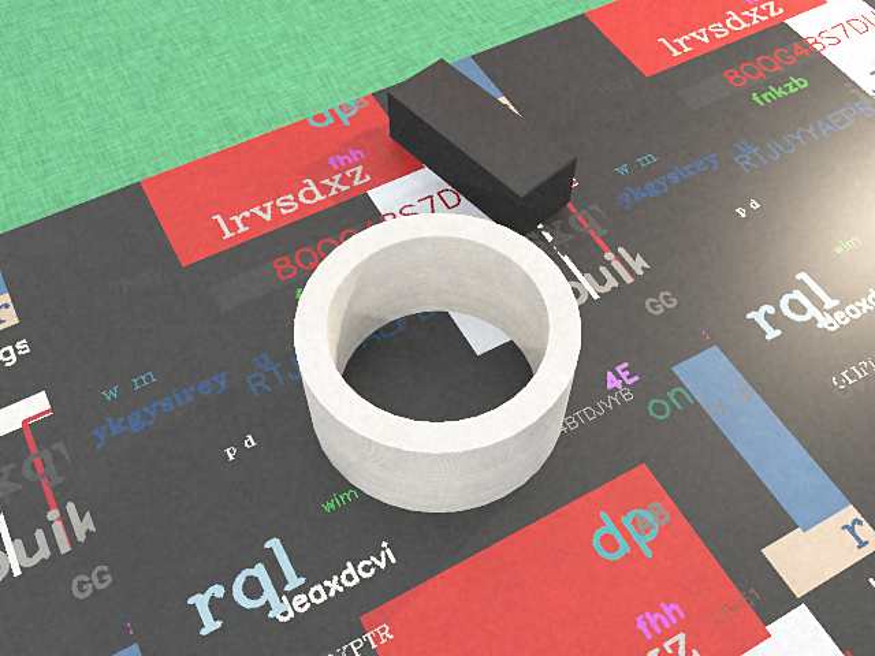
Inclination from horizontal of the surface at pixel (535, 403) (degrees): 0°
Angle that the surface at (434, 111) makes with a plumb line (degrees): 90°
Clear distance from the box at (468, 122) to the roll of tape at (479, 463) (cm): 3.2 centimeters
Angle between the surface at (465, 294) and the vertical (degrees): 0°
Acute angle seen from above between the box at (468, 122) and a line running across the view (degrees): 48°
